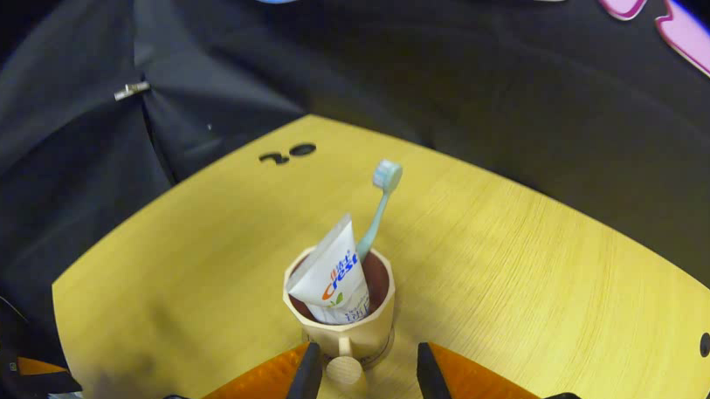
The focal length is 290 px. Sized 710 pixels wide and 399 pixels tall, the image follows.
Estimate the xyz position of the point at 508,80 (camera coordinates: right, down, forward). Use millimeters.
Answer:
(187, -173, 284)

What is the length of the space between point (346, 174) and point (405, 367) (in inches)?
13.98

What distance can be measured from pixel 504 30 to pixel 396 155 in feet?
1.050

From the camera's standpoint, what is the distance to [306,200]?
1.436 ft

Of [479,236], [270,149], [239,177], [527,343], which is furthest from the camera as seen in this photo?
[270,149]

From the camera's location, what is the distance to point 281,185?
0.480 metres

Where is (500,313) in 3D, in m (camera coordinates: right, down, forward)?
(0.155, 0.134, 0.246)

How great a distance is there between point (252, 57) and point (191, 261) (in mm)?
524

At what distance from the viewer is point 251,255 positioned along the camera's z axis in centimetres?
35.5

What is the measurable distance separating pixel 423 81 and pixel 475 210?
0.228 m

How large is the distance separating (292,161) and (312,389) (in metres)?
0.492

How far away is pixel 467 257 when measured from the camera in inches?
12.31

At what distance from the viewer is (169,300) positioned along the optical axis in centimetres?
29.7

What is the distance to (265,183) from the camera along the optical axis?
19.31 inches

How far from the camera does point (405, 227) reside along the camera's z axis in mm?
366

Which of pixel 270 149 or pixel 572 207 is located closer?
pixel 572 207

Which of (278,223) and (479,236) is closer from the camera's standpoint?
(479,236)

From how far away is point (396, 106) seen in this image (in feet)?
1.496

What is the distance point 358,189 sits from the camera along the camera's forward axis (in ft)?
1.452

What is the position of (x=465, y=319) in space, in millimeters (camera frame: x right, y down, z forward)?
(113, 137, 248)

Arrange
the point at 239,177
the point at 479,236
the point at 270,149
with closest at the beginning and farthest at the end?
the point at 479,236
the point at 239,177
the point at 270,149

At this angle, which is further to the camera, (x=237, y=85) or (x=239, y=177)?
(x=237, y=85)

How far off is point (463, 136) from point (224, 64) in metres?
0.609
